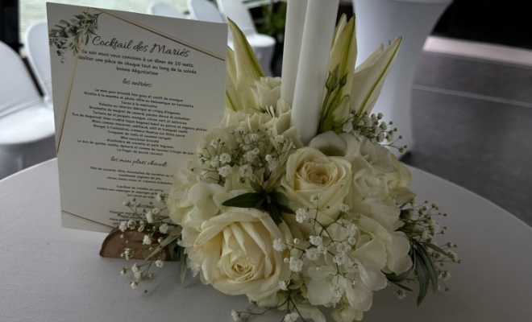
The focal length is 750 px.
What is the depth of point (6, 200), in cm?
78.2
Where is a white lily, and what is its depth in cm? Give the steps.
Position in the image: (338, 73)
Edges: (327, 130), (349, 20)
Apparent size = √((349 − 327)² + (130 − 20)²) = 112 px
True size ≈ 10.0 cm
Distance = focal length × true size / apparent size = 750 × 10.0 / 112 = 67.0 cm
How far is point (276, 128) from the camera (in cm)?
65.2
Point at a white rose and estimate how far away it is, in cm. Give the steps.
Position in the image: (242, 253)
Edges: (200, 233), (288, 276)
Apparent size = √((288 − 200)² + (276 − 233)²) = 98 px
True size ≈ 8.1 cm
Distance = focal length × true size / apparent size = 750 × 8.1 / 98 = 62.0 cm
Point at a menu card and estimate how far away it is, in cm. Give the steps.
Position in the image: (129, 105)
Edges: (85, 229), (158, 16)
Apparent size = √((158 − 85)² + (229 − 16)²) = 225 px
True size ≈ 20.1 cm
Distance = focal length × true size / apparent size = 750 × 20.1 / 225 = 67.0 cm
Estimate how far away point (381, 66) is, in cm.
68.5
